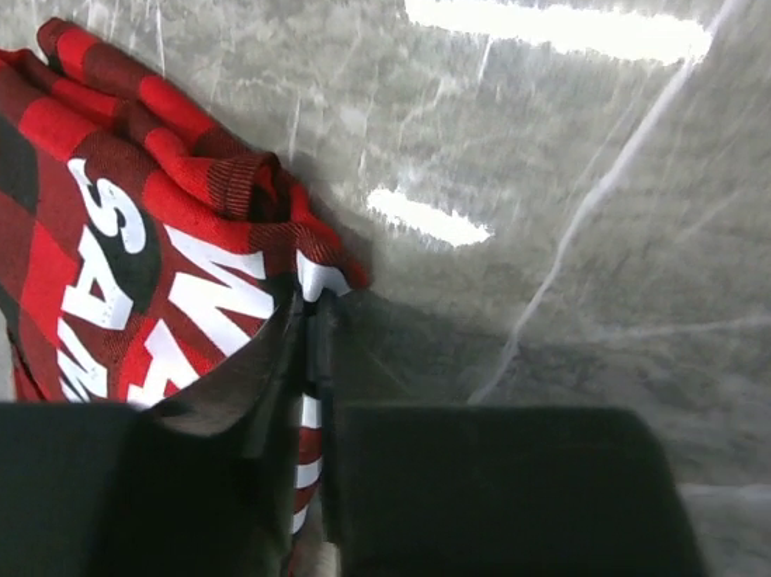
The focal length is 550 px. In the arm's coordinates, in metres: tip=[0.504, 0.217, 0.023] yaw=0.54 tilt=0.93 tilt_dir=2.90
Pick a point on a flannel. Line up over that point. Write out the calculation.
Flannel: at (145, 239)
Spot straight below the gripper: (321, 302)
Error right in the image ≈ -0.053 m
Error up in the image ≈ 0.012 m
Image right, in the arm's axes = (cos(yaw), sin(yaw)) = (cos(0.54), sin(0.54)) = (0.858, 0.514)
Image up, in the arm's axes = (-sin(yaw), cos(yaw)) = (-0.514, 0.858)
Move = error right × image right + error up × image up = -0.053 × (0.858, 0.514) + 0.012 × (-0.514, 0.858) = (-0.052, -0.017) m
Target = tip + move = (0.504, 0.217) + (-0.052, -0.017) = (0.452, 0.200) m
Length of the move = √((-0.052)² + (-0.017)²) = 0.055 m
Already lined up (within 0.02 m)? 0.055 ≥ 0.02, so no
